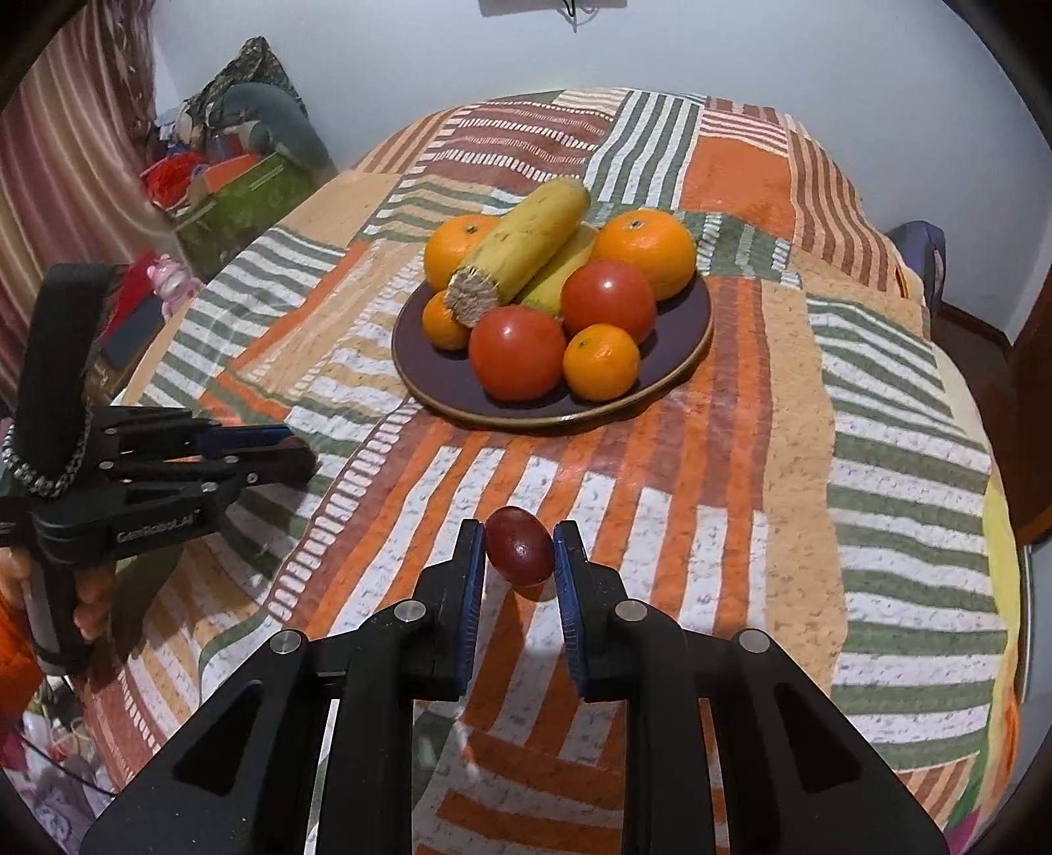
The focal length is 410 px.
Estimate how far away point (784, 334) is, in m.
0.19
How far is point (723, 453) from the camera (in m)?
0.16
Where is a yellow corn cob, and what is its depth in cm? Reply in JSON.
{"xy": [531, 233], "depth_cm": 19.3}
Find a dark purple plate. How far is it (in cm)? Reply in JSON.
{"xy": [440, 378], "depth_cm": 22.0}
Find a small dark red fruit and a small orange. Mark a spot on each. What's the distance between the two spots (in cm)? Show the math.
Small dark red fruit: at (520, 550), depth ≈ 10.8 cm
Small orange: at (600, 360), depth ≈ 16.4 cm
Offset across the image ≈ 7.1 cm
Depth offset = 16.4 − 10.8 = 5.6 cm
Straight-line distance = √(offset across the image² + depth offset²) = √(7.1² + 5.6²) = 9.0 cm
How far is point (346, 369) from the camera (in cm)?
24.0
